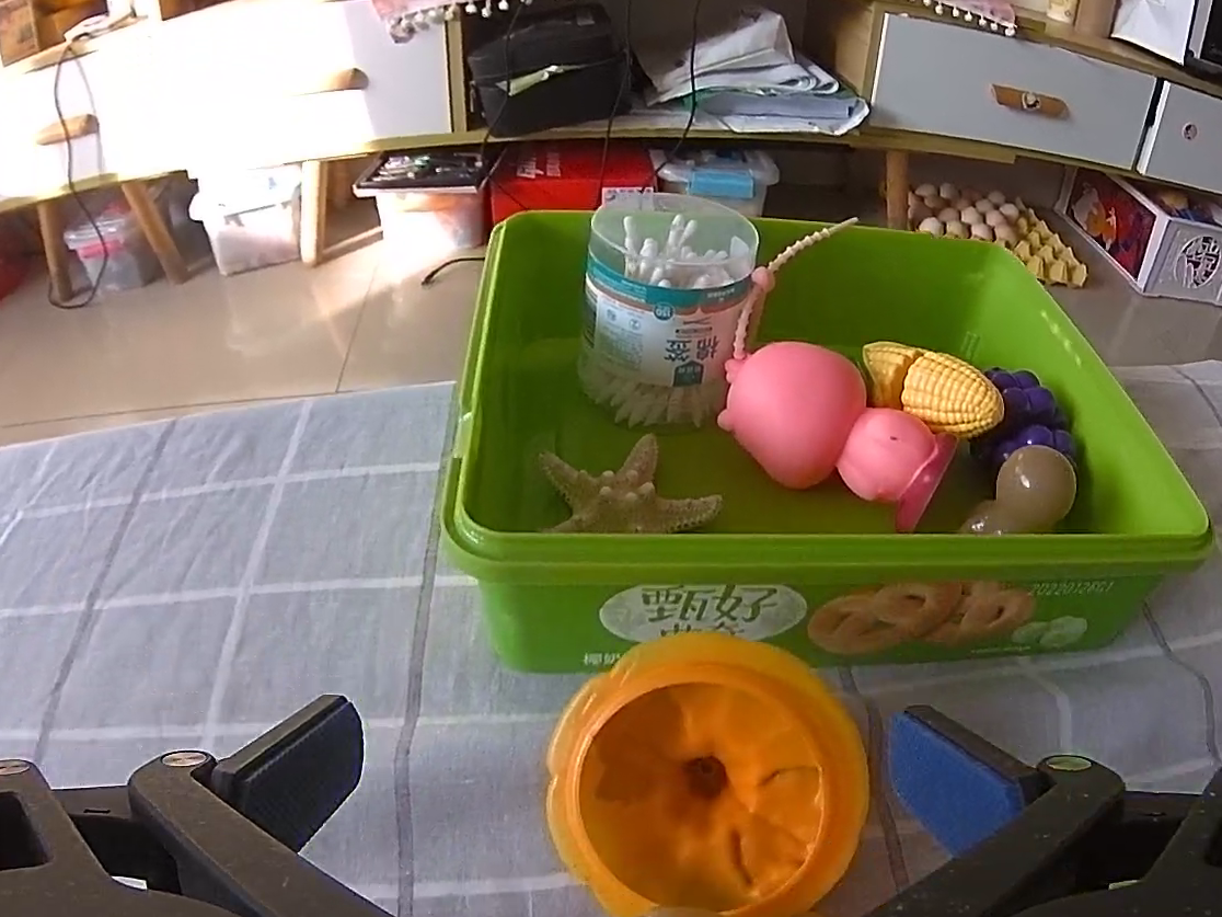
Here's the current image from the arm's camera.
After a vertical flip (top swapped with bottom), which half of the image would the part of the green bin at (x=806, y=571) be in, left or right? Answer: Right.
In a right-to-left scan of the image, is the green bin at (x=806, y=571) met before or after the midpoint? Answer: Before.
